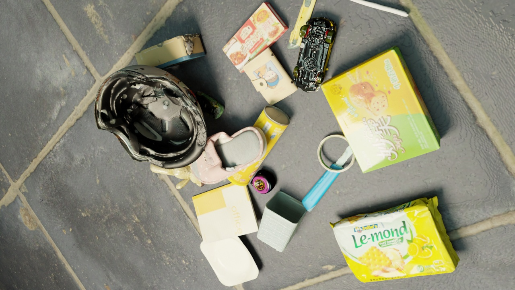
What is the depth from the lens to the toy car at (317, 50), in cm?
77.9
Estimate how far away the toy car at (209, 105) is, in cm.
94.8
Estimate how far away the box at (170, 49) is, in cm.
92.8
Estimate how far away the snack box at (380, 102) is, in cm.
73.8
